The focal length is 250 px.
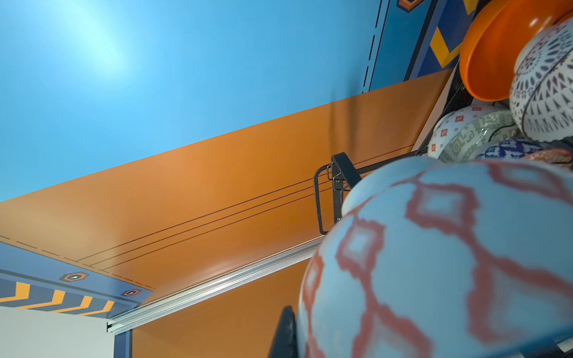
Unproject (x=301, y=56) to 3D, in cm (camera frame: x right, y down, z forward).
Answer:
(2.0, -14.7, 31.8)

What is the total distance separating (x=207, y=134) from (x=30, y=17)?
0.191 m

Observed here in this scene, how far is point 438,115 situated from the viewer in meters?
0.473

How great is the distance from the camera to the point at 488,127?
0.283 metres

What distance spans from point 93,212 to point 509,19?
597mm

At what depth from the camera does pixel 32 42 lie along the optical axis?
235 mm

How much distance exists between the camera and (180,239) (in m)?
0.594

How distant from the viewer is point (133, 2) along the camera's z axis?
0.231 metres

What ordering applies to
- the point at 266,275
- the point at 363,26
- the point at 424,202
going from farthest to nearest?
the point at 266,275
the point at 363,26
the point at 424,202

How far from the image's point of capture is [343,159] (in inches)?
12.75

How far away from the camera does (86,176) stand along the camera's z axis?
37.0cm

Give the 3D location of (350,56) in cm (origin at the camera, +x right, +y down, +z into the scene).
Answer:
(8.9, -15.9, 33.9)

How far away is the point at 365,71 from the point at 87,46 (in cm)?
32.9

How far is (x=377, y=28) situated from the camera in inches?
12.50

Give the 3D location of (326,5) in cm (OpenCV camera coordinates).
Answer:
(4.6, -18.3, 27.8)

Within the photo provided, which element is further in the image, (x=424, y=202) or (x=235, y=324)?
(x=235, y=324)

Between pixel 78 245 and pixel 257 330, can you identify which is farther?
pixel 257 330

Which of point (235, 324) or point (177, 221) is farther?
point (235, 324)

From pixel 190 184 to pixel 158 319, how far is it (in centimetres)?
64.1

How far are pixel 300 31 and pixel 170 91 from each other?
0.166 meters

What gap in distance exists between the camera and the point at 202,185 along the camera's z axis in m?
0.466

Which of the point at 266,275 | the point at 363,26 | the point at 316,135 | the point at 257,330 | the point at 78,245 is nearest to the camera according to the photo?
the point at 363,26

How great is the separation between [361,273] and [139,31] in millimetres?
291
